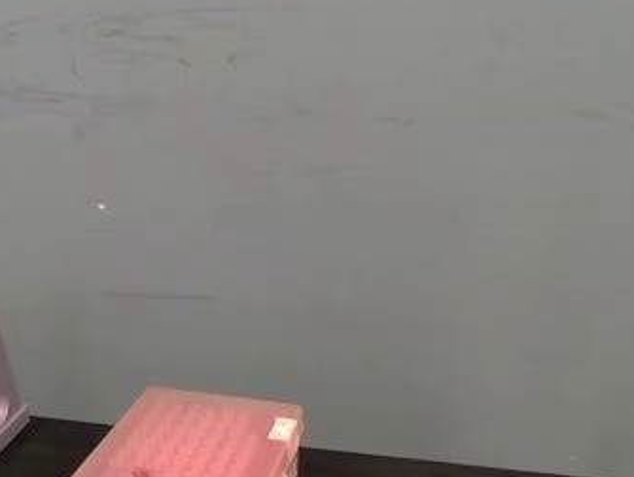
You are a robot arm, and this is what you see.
Question: how about pixel <184, 301>, is it farther than 200 centimetres from the camera
Answer: No.

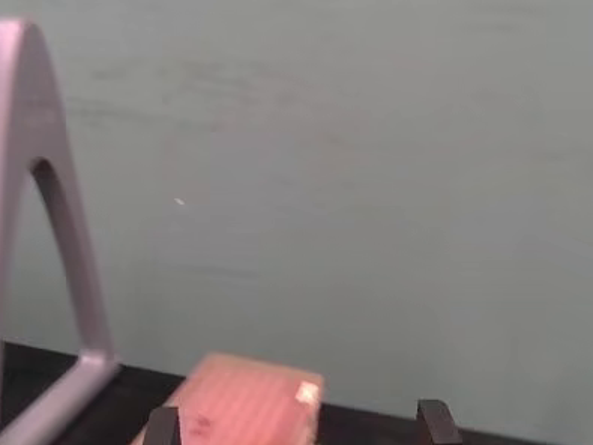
Question: how about pixel <535, 30>, is it farther than 29 centimetres from the camera
Answer: Yes.

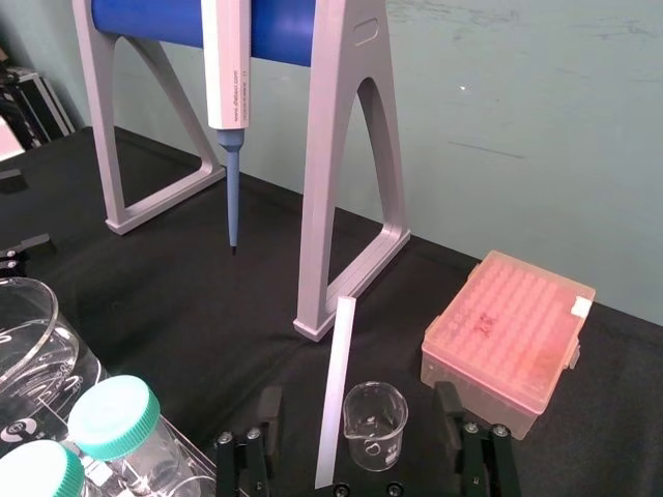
Question: how about pixel <329, 327>, is it farther than 71 centimetres from the camera
Answer: No.

